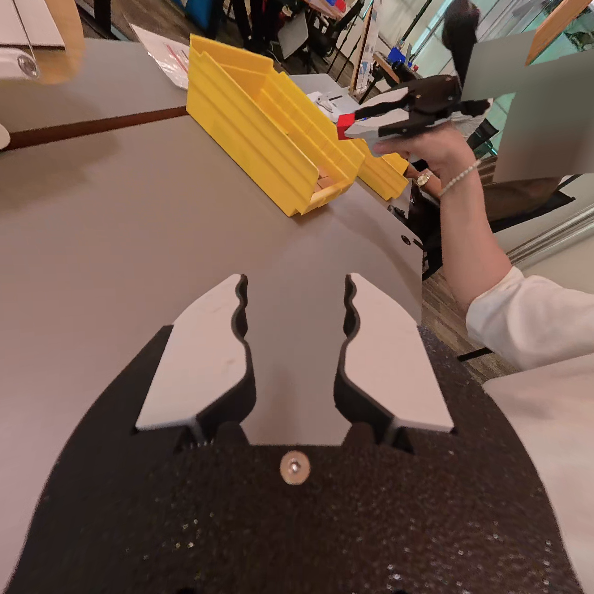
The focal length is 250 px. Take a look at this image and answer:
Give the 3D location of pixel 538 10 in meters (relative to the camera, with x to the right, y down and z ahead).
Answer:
(3.757, -4.460, 3.878)

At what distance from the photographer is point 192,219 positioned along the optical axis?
0.331 meters

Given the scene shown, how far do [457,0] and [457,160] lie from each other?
0.165 meters

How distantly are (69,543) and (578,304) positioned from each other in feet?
1.675

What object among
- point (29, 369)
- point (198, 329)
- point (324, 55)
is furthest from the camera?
point (324, 55)

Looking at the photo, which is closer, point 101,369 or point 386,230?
point 101,369

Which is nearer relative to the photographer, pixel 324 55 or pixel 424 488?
pixel 424 488

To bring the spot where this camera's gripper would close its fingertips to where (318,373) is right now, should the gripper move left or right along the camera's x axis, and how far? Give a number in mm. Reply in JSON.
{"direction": "right", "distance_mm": 27}

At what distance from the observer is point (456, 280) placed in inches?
18.20

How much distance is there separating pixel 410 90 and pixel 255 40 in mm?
3974

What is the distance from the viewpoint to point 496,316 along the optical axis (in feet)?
1.358

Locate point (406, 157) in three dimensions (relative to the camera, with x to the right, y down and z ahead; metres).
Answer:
(0.184, -0.234, 0.419)

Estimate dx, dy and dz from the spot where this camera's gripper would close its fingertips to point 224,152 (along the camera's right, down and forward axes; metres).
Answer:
(-0.128, -0.244, 0.298)

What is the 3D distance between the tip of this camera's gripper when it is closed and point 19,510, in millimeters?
217

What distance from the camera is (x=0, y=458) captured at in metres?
0.156

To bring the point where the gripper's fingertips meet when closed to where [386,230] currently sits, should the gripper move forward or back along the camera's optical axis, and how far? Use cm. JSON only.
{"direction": "forward", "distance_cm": 49.7}

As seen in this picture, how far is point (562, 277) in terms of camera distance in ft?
9.143

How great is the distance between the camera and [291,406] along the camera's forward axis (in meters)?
0.272

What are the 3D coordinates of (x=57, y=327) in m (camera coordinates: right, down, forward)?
(-0.194, 0.025, 0.202)

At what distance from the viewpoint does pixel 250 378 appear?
7.3 centimetres

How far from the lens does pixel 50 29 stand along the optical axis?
0.660ft

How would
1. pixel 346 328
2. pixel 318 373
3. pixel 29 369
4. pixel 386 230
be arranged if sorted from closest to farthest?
pixel 346 328, pixel 29 369, pixel 318 373, pixel 386 230

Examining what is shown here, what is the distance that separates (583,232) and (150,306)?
167.17 inches

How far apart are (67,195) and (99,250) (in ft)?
0.239

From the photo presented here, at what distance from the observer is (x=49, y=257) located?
0.223 m
